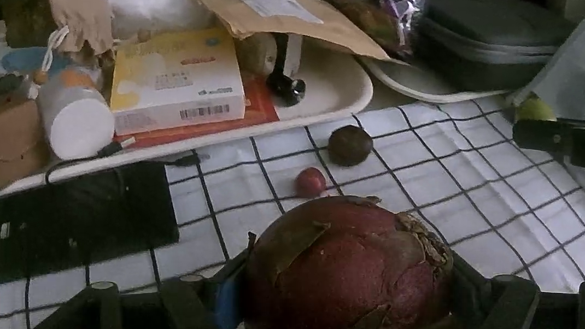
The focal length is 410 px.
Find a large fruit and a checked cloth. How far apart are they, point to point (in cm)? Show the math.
Large fruit: at (347, 281), depth ≈ 10.8 cm
Checked cloth: at (462, 182), depth ≈ 32.4 cm
Difference across the image ≈ 9.5 cm
Depth difference = 32.4 − 10.8 = 21.6 cm
Straight-line distance = √(difference across the image² + depth difference²) = √(9.5² + 21.6²) = 23.6 cm
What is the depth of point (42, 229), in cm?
21.2
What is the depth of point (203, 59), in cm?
32.6
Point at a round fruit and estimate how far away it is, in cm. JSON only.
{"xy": [350, 144], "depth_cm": 31.1}
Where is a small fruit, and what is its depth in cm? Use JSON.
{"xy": [310, 181], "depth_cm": 28.3}
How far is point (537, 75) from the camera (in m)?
0.392
